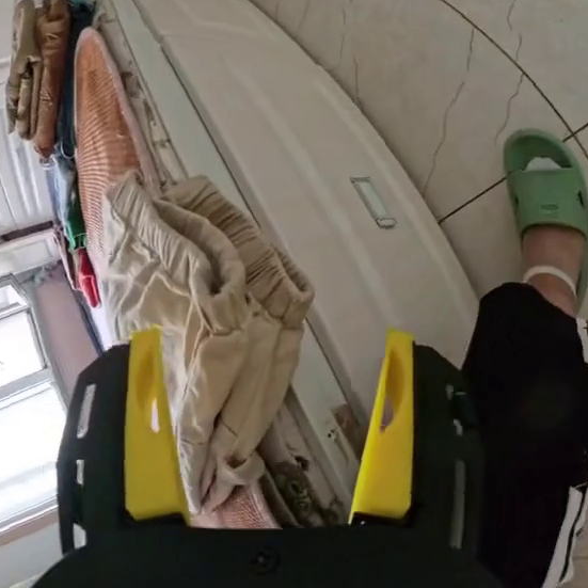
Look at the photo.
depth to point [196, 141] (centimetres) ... 32.3
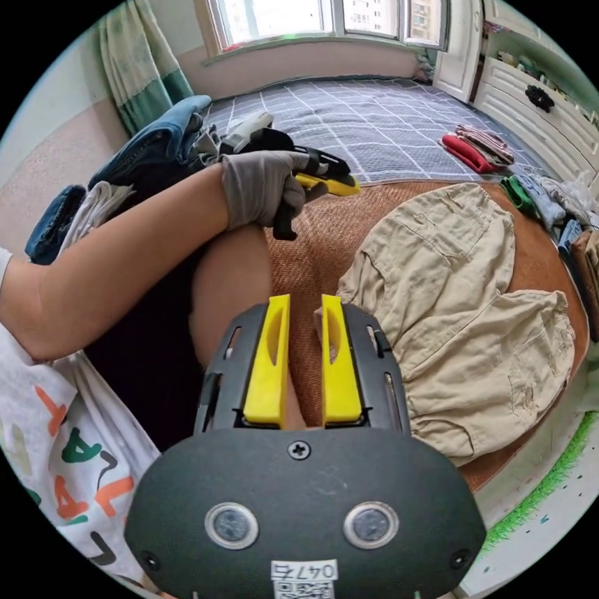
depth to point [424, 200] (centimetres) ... 35.8
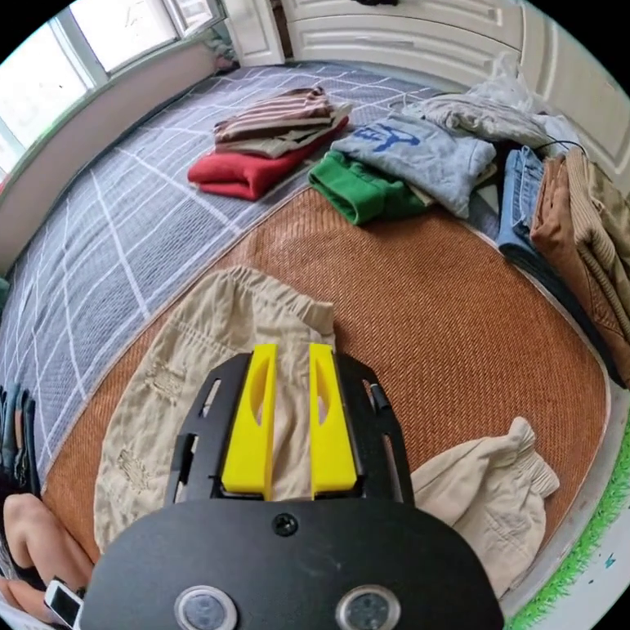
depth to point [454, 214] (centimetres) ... 29.5
